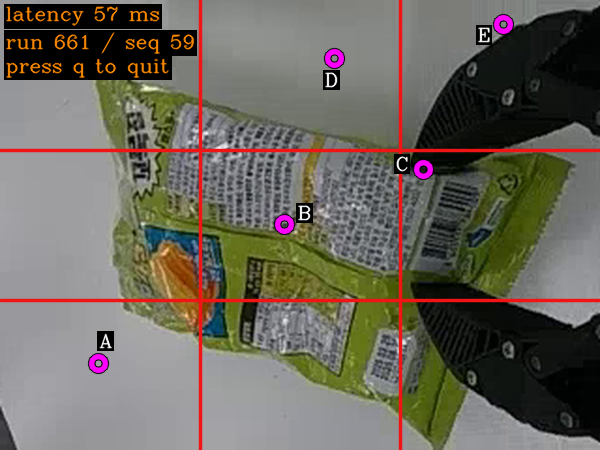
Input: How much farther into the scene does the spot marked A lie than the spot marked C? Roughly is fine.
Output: 21 centimeters.
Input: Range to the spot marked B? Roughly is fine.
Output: 20 centimeters.
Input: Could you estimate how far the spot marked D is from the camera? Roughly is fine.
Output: 21 centimeters.
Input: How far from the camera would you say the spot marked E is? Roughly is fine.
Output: 18 centimeters.
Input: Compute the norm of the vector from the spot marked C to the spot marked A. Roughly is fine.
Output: 36 centimeters.
